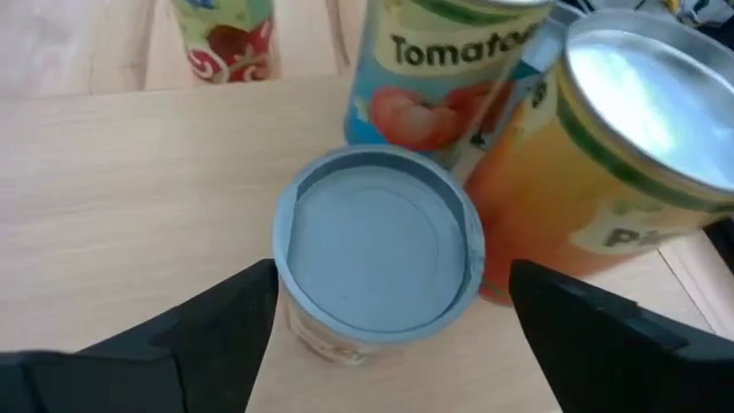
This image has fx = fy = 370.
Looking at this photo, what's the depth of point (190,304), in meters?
0.074 m
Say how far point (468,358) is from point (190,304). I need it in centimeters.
12.2 cm
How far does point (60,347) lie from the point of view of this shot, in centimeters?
13.3 cm
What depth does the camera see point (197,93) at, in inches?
7.9 in
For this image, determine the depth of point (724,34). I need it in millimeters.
1674 mm
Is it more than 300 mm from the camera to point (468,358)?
no
